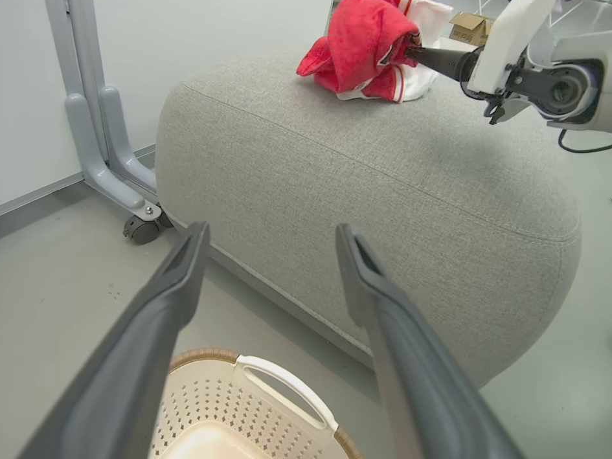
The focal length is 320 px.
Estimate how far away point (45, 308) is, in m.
0.500
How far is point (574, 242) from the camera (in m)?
0.289
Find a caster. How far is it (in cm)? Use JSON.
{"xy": [142, 230], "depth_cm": 61.8}
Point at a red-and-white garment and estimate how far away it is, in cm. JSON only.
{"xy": [359, 44], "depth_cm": 32.9}
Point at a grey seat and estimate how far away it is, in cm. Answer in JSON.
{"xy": [366, 187], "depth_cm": 32.8}
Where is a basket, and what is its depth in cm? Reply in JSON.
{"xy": [197, 406], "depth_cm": 37.6}
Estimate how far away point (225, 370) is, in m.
0.338
